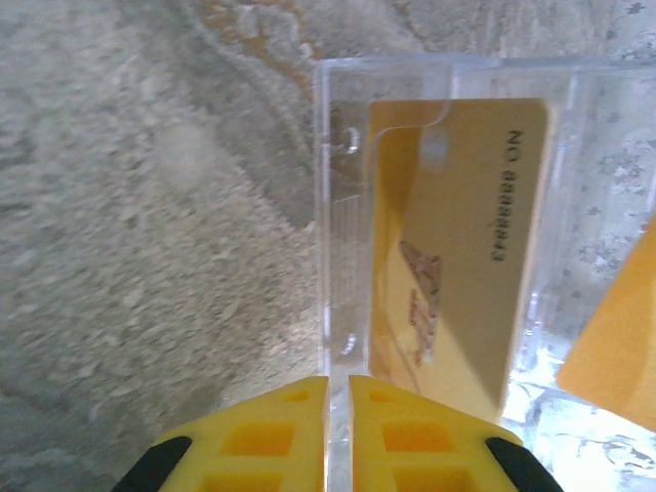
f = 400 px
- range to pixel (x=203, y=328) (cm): 8.4
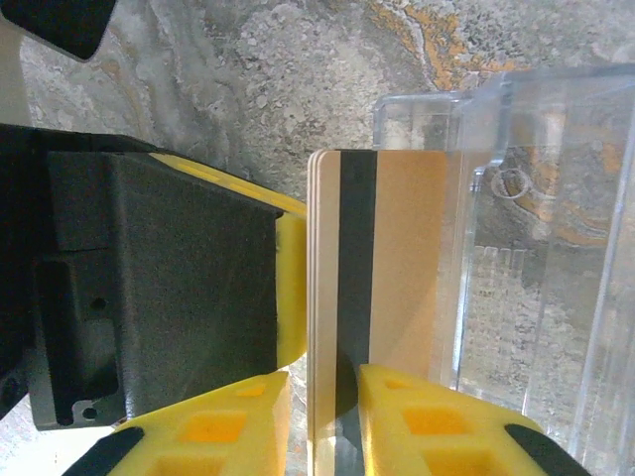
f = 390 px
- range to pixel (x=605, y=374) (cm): 11.1
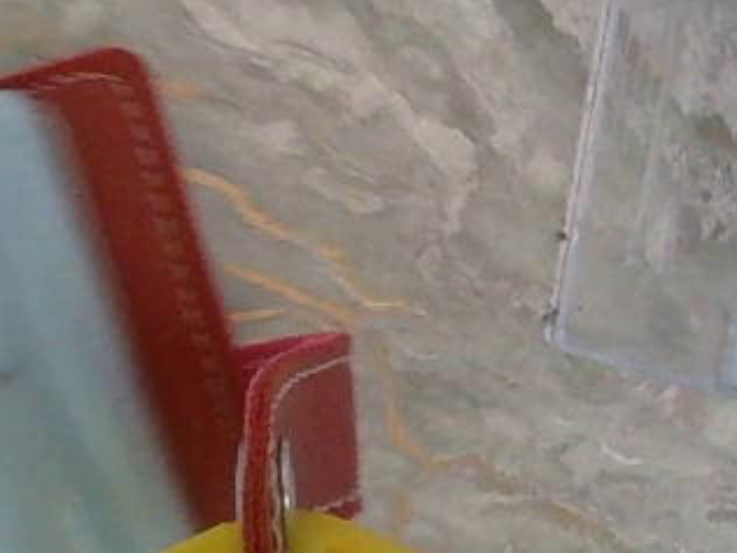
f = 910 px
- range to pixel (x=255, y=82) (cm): 13.1
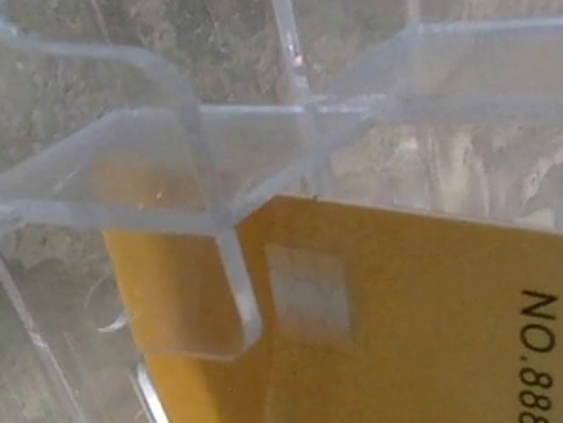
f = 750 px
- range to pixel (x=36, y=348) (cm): 10.7
